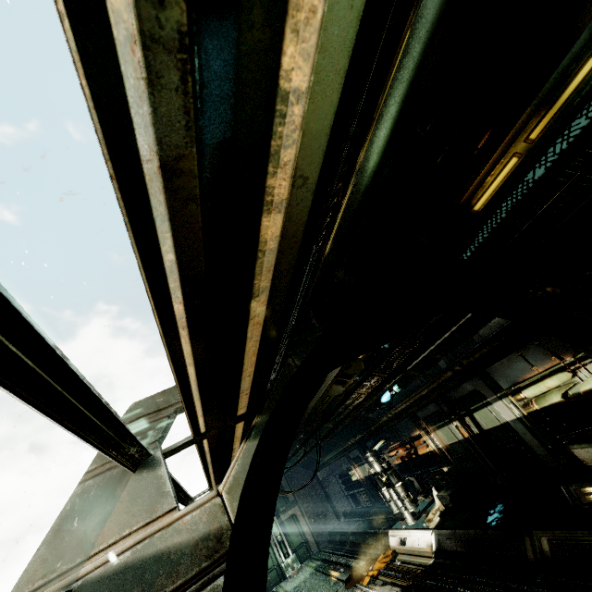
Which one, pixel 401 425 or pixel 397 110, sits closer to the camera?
pixel 397 110

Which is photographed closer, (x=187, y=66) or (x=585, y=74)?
(x=187, y=66)

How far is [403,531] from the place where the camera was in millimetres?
9773

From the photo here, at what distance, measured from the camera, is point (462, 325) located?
5727 millimetres

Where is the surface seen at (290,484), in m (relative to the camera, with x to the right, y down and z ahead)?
(-0.30, 11.28, 17.73)

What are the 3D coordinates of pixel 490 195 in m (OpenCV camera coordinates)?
(2.05, -1.06, 3.11)

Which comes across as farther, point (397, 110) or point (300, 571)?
point (300, 571)

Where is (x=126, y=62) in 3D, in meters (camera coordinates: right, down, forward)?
(-0.28, -0.38, 0.48)

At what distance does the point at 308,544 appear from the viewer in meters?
16.2

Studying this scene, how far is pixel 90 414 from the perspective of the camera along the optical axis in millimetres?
1248

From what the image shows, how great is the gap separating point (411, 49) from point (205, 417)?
8.09ft

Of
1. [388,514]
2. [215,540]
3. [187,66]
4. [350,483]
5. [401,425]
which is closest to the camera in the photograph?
[187,66]

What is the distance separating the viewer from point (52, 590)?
1.62m

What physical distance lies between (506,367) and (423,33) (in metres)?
7.74

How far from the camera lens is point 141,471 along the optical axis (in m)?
2.02

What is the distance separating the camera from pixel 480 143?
2533 mm

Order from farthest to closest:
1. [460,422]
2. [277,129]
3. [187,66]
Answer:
[460,422] > [277,129] > [187,66]

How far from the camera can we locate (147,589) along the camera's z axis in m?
1.69

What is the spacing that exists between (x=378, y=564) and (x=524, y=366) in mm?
7945

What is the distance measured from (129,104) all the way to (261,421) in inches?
89.9

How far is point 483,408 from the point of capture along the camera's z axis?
7.96 meters

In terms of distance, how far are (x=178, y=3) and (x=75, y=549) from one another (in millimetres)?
2578

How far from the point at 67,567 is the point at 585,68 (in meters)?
4.85
